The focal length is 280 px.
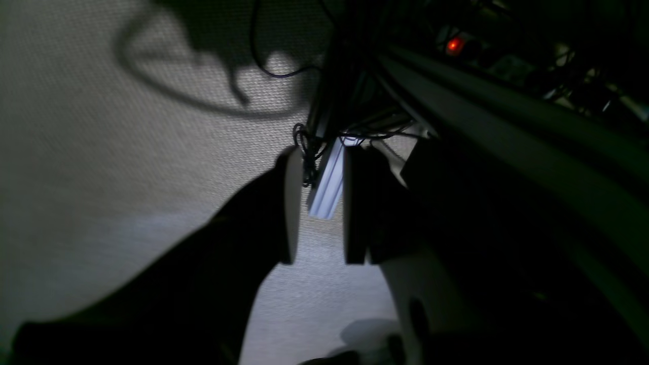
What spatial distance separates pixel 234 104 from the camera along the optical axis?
538 mm

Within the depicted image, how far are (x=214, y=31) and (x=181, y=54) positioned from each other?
73 millimetres

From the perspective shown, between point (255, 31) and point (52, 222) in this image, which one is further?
point (52, 222)

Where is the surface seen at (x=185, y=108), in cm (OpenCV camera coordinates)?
(-28.0, -15.0, 53.4)

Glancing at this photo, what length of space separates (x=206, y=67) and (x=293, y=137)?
0.669 feet

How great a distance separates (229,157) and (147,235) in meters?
0.320

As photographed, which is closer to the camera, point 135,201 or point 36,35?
point 36,35

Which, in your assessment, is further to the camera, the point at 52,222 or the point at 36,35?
the point at 52,222

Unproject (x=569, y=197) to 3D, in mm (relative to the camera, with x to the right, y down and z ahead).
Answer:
(96, 5, 109)

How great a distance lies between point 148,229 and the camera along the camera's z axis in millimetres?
680

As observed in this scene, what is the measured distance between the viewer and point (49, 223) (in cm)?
64.8

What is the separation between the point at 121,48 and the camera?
0.475 meters

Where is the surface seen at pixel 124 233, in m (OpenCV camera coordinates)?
(-0.511, 0.121, 0.681)

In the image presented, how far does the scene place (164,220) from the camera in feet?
2.190

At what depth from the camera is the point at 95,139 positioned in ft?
1.813

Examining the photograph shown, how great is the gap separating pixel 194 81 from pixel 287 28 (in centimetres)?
19.8

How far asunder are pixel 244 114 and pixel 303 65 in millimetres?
151

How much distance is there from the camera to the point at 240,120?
0.555 meters

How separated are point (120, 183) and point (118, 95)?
0.667ft

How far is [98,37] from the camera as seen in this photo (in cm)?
46.3

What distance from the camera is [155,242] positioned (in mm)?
701
